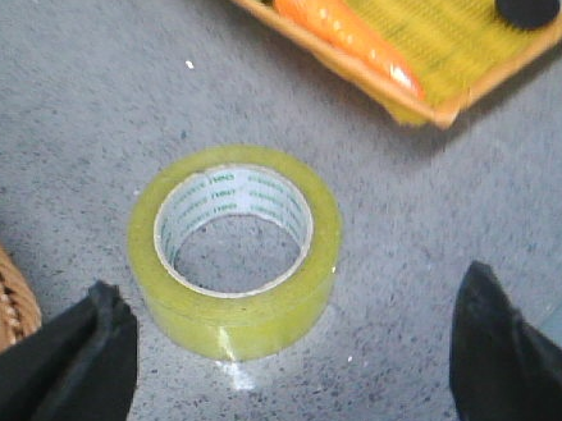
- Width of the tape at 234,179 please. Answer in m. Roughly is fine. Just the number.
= 0.11
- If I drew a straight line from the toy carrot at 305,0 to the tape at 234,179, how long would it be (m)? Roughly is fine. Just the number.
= 0.16
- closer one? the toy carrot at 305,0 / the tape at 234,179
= tape
